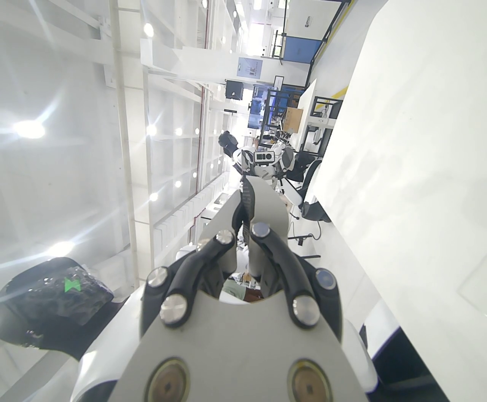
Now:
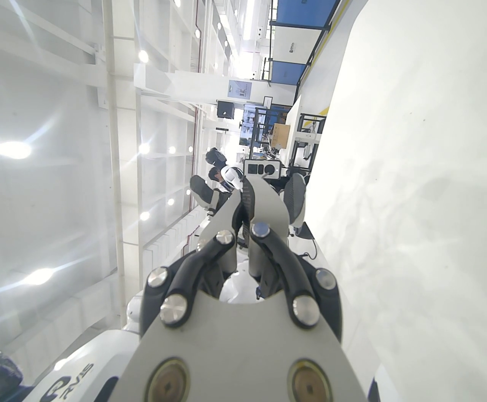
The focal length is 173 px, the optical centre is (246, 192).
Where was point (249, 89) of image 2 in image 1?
[260, 68]
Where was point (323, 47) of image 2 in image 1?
[342, 22]
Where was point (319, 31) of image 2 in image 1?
[339, 3]
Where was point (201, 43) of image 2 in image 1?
[208, 13]
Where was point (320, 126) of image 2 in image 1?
[333, 110]
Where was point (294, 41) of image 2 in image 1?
[311, 14]
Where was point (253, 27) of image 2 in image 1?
out of view
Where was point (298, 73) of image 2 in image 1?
[312, 50]
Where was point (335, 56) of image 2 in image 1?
[352, 33]
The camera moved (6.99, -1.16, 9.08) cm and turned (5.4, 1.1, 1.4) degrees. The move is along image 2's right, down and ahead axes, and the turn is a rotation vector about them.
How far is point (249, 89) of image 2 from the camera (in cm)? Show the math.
Match in image 1: (260, 68)
Lens distortion: small
Without the rotation = (260, 68) rotated by (-5.4, -1.1, -1.4) degrees = (253, 91)
Parallax in x = 253 - 249 = 4 px, too small to triangulate
Depth: about 395.0 cm
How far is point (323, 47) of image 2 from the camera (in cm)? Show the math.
Match in image 1: (342, 22)
Lens distortion: small
Without the rotation = (342, 22) rotated by (-5.4, -1.1, -1.4) degrees = (327, 51)
Parallax in x = 327 - 323 = 4 px, too small to triangulate
Depth: about 285.1 cm
